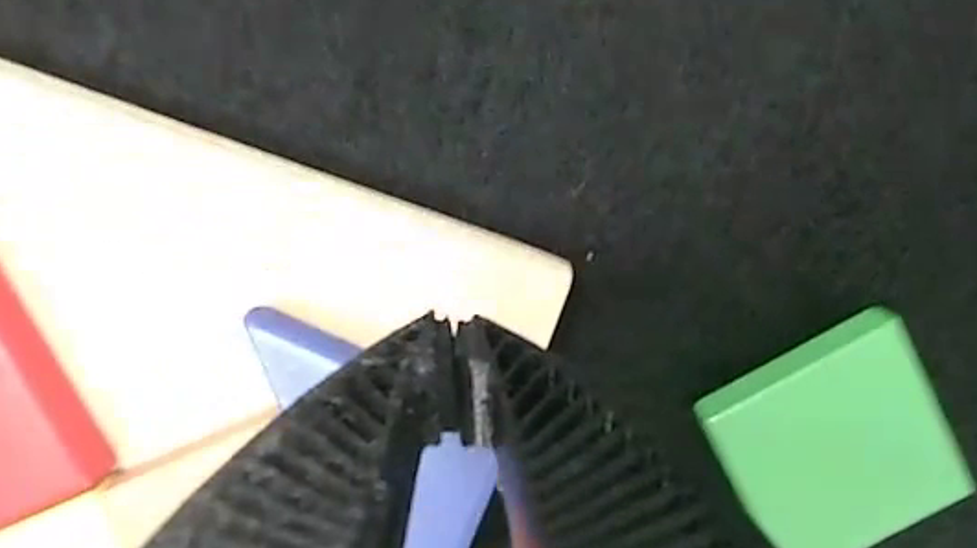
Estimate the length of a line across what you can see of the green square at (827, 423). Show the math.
Real span ≈ 3.6 cm
Opposite edges: (789, 351), (887, 537)
Span in the image = √((887 − 789)² + (537 − 351)²) = 210 px
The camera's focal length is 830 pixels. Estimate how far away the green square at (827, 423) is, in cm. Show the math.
Depth = focal length × real span / span in the image = 830 × 3.6 / 210 = 14.2 cm
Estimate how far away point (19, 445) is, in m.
0.14
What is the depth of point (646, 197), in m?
0.14
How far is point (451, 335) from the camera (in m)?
0.13
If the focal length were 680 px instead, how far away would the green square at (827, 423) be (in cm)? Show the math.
Depth = focal length × real span / span in the image = 680 × 3.6 / 210 = 11.7 cm
